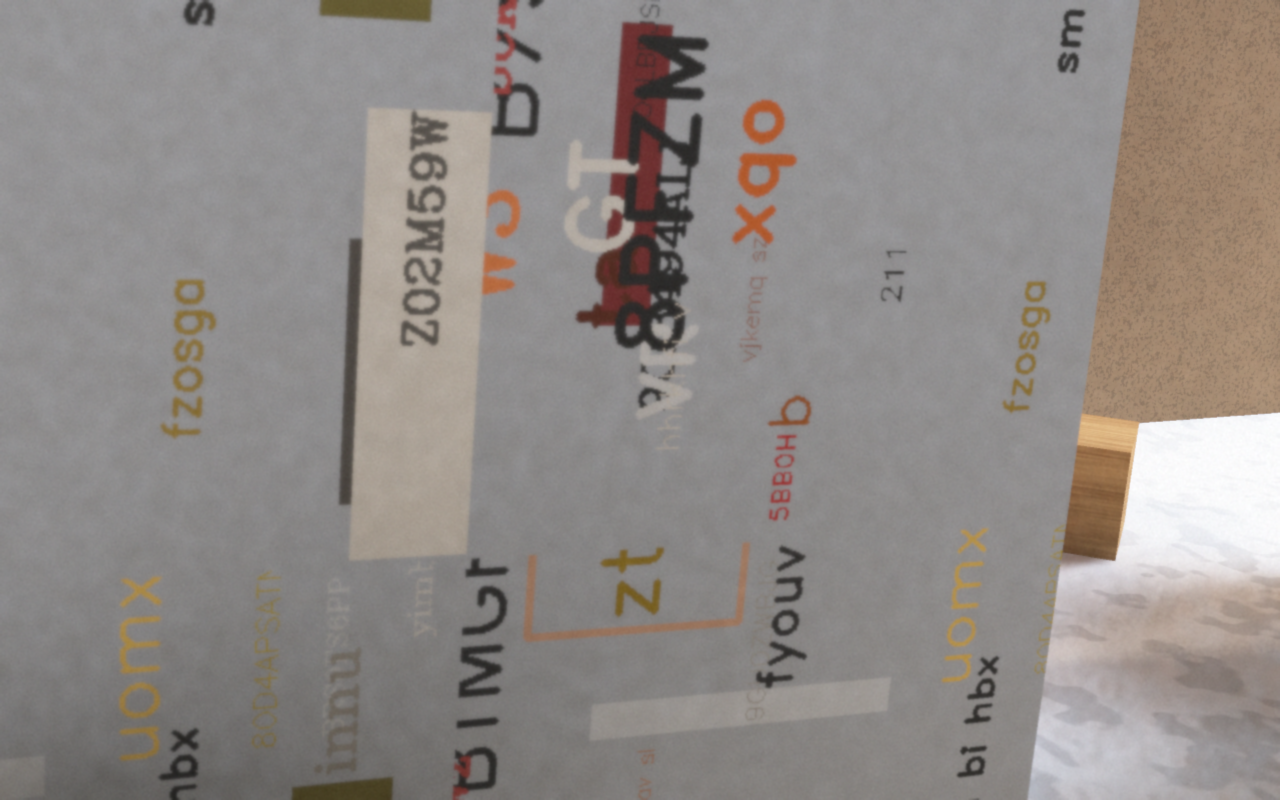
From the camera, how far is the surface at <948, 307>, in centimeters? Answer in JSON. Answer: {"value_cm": 19.0}
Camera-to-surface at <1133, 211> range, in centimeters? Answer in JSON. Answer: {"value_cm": 40.4}
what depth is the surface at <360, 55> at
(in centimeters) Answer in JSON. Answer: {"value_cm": 16.0}
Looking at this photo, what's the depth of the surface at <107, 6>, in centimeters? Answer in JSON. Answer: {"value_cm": 15.1}
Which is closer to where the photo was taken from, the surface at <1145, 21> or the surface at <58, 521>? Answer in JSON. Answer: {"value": "surface at <58, 521>"}
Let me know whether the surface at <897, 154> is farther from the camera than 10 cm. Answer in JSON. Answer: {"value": true}
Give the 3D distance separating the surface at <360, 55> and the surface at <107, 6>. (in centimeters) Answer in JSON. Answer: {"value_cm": 2.1}
